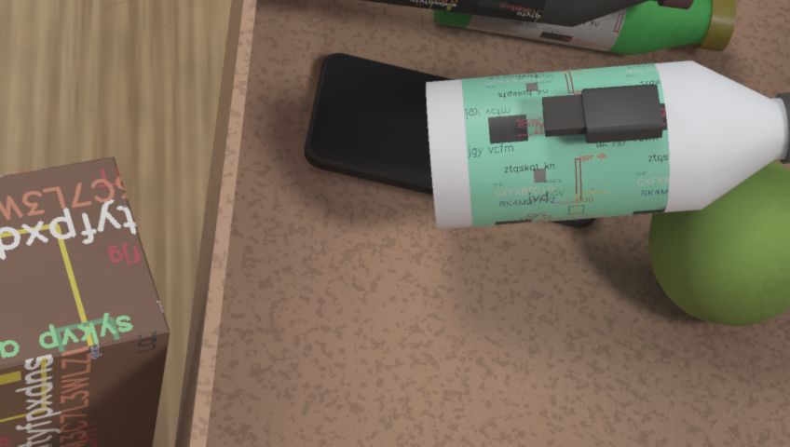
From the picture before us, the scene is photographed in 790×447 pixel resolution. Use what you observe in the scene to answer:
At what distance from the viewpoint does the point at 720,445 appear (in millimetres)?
613

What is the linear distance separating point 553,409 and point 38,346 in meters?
0.278

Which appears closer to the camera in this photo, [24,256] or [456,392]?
[24,256]

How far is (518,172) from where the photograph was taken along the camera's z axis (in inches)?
22.02

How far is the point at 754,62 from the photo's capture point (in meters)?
0.752

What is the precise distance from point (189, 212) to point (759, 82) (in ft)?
1.057

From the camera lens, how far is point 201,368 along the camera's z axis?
39.4 cm

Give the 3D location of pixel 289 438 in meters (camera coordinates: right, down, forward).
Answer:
(-0.044, 0.089, 0.571)

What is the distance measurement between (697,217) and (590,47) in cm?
14.9

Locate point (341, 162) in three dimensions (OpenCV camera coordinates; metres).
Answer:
(-0.025, -0.029, 0.645)

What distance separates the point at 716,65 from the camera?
745 millimetres

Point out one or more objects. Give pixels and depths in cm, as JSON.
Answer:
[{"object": "bottle", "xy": [584, 179], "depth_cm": 56.0}]

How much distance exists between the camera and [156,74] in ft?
2.182

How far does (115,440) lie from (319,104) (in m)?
0.250

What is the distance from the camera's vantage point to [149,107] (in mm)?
653

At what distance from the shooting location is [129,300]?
40.6cm

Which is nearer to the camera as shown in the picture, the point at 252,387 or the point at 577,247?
the point at 252,387
